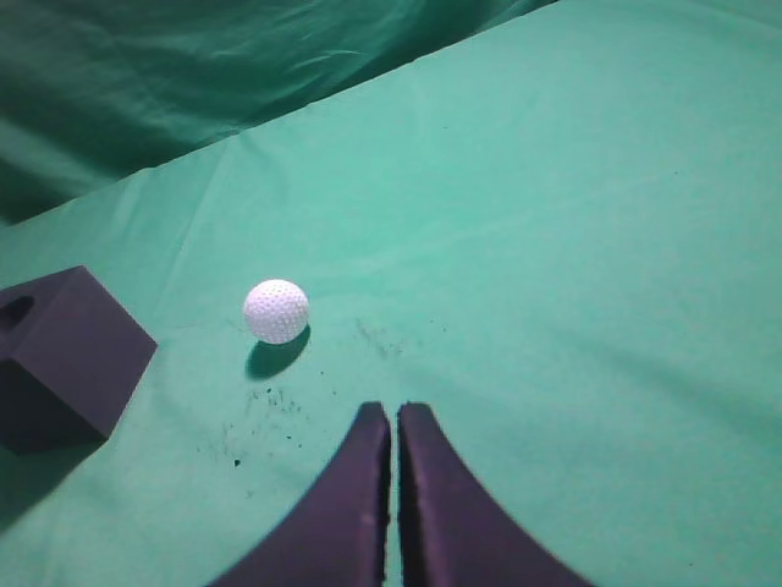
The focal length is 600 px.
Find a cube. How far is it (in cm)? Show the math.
Location: (67, 355)
Edge pixels: (78, 267), (78, 445)
Size in pixels = 445 - 267 = 178 px
Physical size ≈ 11.2 cm
Depth = focal length · physical size / size in pixels = 600 · 11.2 / 178 = 37.8 cm
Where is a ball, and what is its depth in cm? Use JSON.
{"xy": [277, 312], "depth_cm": 35.0}
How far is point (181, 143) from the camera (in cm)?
72.7
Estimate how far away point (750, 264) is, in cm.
27.2
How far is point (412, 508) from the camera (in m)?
0.08
